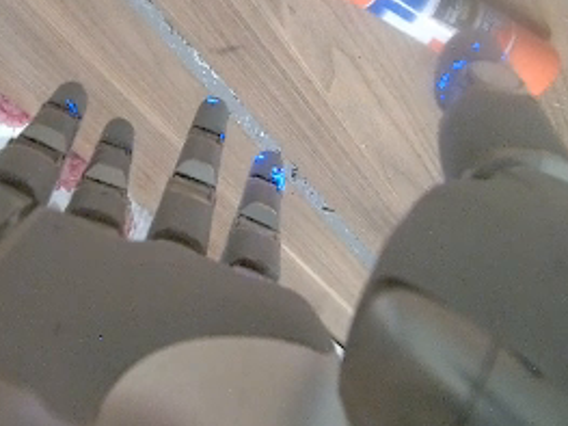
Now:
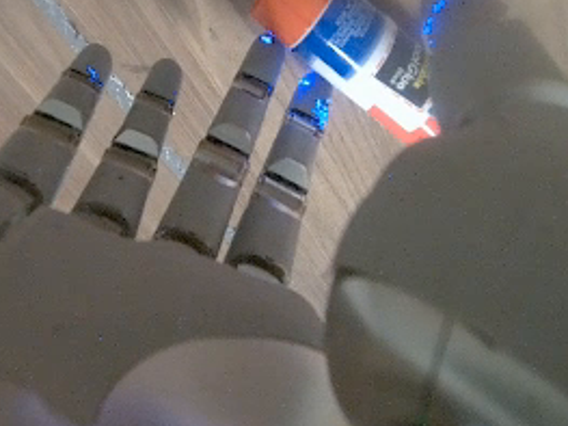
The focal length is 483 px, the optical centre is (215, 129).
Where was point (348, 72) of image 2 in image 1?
[411, 17]
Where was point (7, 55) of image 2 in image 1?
[104, 60]
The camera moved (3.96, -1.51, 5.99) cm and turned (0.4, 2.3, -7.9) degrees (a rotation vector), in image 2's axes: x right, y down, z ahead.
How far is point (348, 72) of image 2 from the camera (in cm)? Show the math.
Match in image 1: (411, 17)
Lens distortion: small, but non-square pixels can throw off triangulation
Depth ≈ 14.9 cm
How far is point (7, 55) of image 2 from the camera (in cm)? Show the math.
Match in image 1: (104, 60)
Lens distortion: small
Without the rotation = (104, 60) rotated by (-0.4, -2.3, 7.9) degrees = (94, 47)
Shift in x = 94 - 7 = 87 px
Pixels from centre = 94 - 215 = -121 px
Depth = (focal length · move right - pixels from centre · move ahead) / shift = (483 · 3.96 - (-121) · 5.99) / 87 = (1912.68 - (-724.79)) / 87 = 2637.47 / 87 = 30.3 cm
